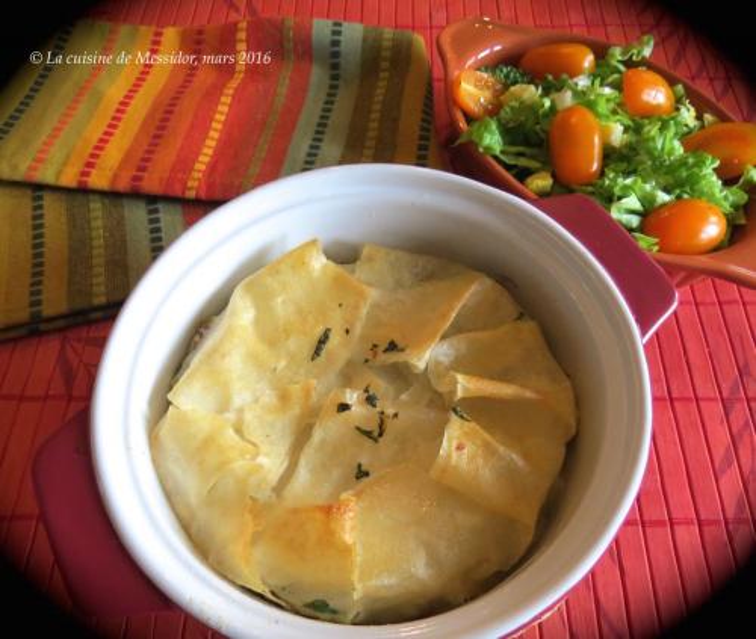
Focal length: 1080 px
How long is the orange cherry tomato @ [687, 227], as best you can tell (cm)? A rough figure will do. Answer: approx. 3 cm
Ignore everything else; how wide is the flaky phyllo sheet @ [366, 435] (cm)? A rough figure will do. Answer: approx. 12 cm
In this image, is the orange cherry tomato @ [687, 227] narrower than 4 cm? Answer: yep
